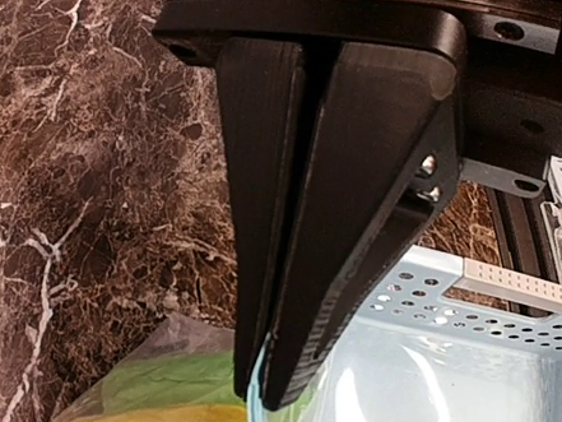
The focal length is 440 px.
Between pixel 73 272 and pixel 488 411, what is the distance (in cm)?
29.5

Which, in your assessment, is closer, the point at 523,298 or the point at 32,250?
the point at 523,298

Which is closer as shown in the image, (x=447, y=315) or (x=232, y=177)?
(x=232, y=177)

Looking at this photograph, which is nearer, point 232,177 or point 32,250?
point 232,177

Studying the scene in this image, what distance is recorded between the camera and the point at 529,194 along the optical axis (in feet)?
0.364

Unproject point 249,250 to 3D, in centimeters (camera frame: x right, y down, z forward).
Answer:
(-0.6, 0.8, 8.7)

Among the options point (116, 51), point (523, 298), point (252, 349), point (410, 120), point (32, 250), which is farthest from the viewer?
point (116, 51)

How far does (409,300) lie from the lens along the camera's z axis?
23.9 centimetres

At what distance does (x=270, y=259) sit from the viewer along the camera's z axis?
0.281ft

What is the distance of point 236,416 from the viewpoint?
12.2cm

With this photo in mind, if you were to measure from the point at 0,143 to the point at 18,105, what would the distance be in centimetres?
4.1

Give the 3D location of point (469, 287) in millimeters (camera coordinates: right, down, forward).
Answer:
(100, 39, 214)

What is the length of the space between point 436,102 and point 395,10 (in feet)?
0.062

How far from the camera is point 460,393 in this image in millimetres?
256

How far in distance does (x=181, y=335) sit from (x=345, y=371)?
0.104m

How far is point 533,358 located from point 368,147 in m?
0.285

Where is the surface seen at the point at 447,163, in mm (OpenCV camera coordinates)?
(39, -11, 96)

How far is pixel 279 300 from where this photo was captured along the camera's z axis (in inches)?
3.43

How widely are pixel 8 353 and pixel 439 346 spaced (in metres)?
0.284

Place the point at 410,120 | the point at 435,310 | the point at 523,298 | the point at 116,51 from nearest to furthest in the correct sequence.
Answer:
the point at 410,120
the point at 523,298
the point at 435,310
the point at 116,51

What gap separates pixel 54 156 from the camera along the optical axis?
1.001 feet

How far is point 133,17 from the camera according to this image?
39.0 centimetres

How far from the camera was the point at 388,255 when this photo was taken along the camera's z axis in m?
0.110
